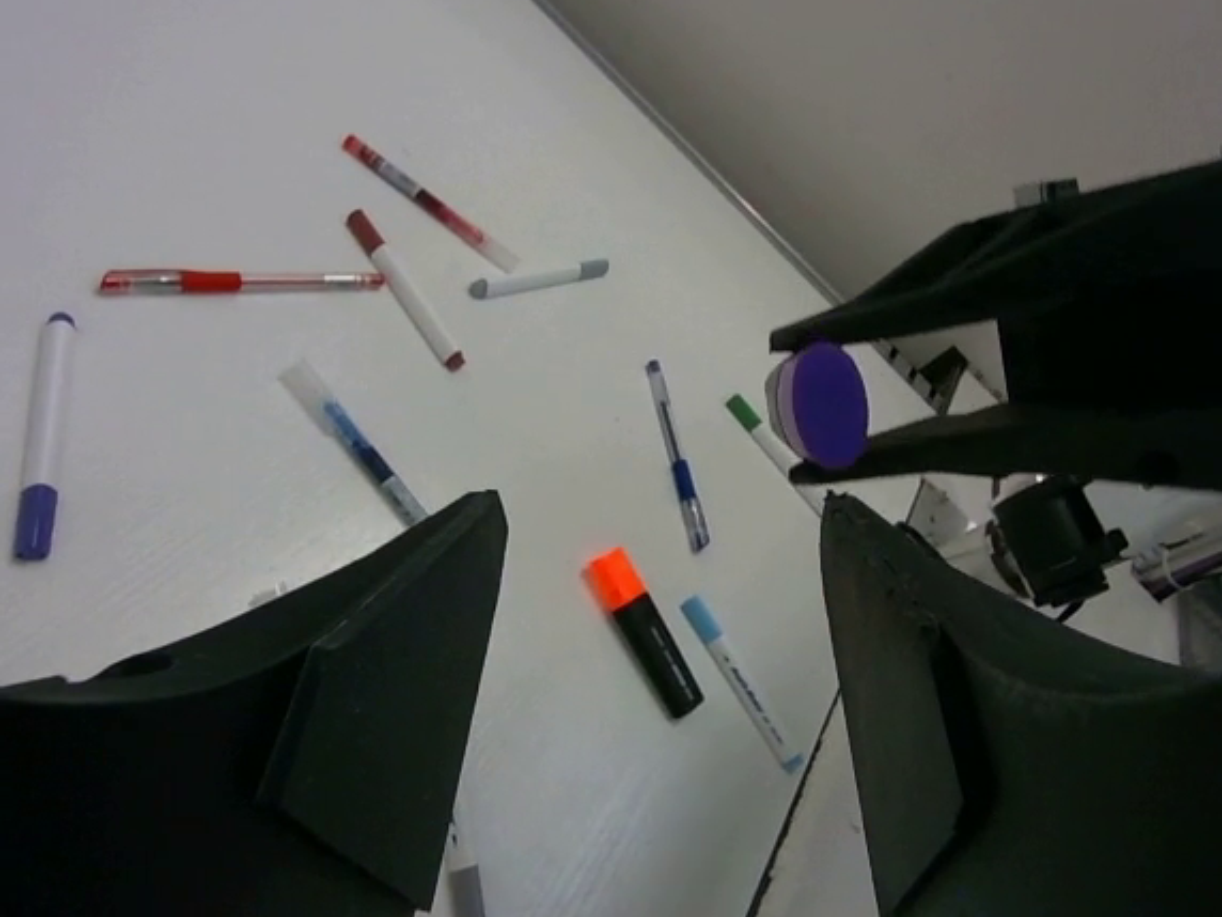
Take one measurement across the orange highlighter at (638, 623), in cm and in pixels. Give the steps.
Actual size ~ 10.3 cm
Edge pixels: (602, 557), (687, 712)
Size in the image = sqrt((687 - 602)**2 + (712 - 557)**2) = 177 px
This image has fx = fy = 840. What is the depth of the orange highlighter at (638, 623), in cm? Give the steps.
Depth = focal length * actual size / size in the image = 840 * 10.3 / 177 = 48.9 cm
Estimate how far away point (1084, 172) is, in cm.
75.5
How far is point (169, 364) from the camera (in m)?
0.426
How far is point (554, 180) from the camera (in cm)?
67.6
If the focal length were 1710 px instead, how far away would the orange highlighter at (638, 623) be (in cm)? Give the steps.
Depth = focal length * actual size / size in the image = 1710 * 10.3 / 177 = 99.5 cm
